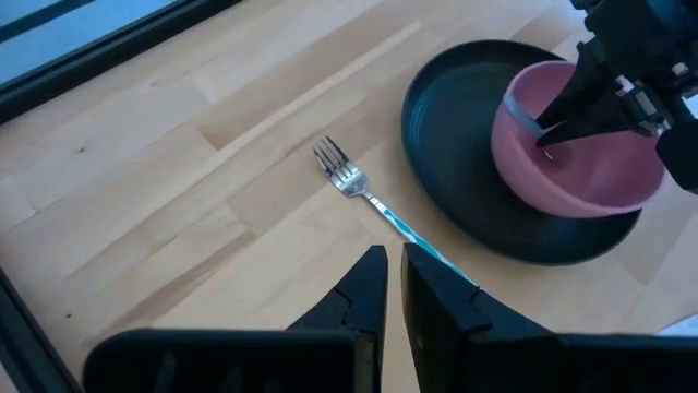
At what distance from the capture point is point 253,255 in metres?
0.31

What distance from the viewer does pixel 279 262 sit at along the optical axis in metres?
0.31

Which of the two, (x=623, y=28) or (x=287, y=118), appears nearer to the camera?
(x=623, y=28)

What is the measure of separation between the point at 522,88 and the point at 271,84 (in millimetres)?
249

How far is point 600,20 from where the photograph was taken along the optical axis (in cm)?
24.6

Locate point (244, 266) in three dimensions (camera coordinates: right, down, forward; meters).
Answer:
(-0.093, 0.057, 0.305)

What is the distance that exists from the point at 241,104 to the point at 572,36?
1.401 feet

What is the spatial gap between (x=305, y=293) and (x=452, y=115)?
23.5 centimetres

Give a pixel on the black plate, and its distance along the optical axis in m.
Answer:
[458, 120], 0.374 m

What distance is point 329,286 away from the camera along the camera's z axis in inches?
12.10

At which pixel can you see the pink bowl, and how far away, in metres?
[577,147], 0.348 metres

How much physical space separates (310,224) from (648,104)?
274 millimetres

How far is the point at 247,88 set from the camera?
369mm

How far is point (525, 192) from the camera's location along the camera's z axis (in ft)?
0.96

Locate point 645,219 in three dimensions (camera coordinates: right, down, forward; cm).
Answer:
(30.9, 2.1, 36.8)

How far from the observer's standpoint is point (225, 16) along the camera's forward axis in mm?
400

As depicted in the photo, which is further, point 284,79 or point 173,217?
point 284,79

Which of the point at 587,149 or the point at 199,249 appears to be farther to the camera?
the point at 587,149

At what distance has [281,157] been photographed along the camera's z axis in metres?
0.35

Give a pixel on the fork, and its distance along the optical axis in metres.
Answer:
(382, 209), 0.335 metres
